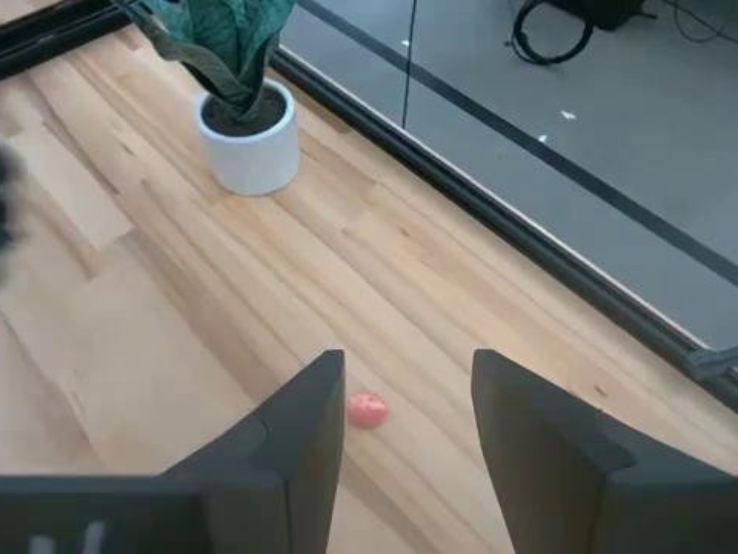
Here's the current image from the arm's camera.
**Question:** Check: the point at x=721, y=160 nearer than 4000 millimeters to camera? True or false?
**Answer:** True.

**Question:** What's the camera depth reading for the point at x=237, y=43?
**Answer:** 403 millimeters from the camera.

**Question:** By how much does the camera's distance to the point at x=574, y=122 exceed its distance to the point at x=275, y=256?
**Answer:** Around 1464 millimeters deeper.

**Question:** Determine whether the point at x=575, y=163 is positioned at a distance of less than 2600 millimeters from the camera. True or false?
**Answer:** True.

